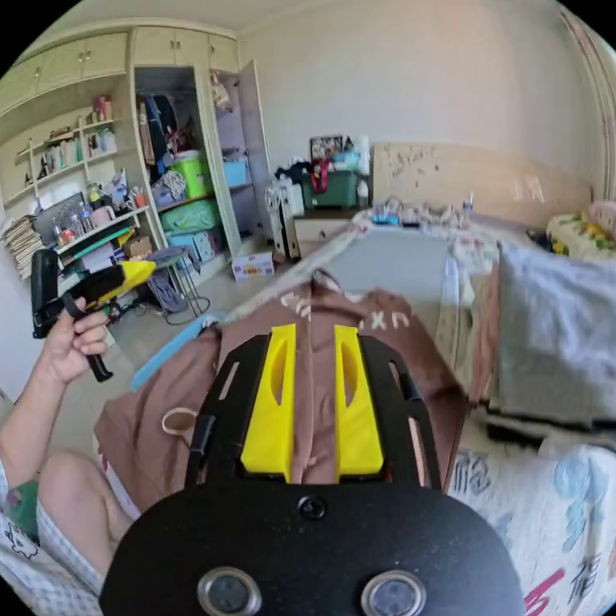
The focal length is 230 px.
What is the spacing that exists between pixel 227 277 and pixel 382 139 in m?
2.051

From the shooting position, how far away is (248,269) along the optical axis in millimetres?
2189

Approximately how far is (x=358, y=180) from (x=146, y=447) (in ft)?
7.275

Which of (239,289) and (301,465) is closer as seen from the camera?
(301,465)

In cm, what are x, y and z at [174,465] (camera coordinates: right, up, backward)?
(-22.1, -24.5, -27.8)

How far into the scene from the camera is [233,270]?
7.223 feet

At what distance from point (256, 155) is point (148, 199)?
1382mm

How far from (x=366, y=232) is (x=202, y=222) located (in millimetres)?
1712

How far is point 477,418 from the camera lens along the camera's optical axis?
298mm

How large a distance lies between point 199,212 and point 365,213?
162.9cm

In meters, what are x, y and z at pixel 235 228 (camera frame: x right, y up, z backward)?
(-0.836, 0.920, -2.506)

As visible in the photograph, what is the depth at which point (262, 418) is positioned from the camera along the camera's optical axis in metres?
0.069

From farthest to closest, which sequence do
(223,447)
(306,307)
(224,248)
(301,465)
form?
(224,248) → (306,307) → (301,465) → (223,447)

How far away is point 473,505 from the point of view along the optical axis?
0.189 meters

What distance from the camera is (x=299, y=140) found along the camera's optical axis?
7.034 ft

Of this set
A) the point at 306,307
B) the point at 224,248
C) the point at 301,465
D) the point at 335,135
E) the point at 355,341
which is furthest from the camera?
the point at 224,248

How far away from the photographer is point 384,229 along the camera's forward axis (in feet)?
4.575

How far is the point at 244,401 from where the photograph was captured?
0.245 ft

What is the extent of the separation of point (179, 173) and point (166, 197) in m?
0.287

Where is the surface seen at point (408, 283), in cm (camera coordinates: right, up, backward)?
(33.8, 8.8, -73.0)

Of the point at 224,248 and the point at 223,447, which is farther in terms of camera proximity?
the point at 224,248

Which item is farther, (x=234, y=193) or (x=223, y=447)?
(x=234, y=193)

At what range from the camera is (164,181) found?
70.33 inches
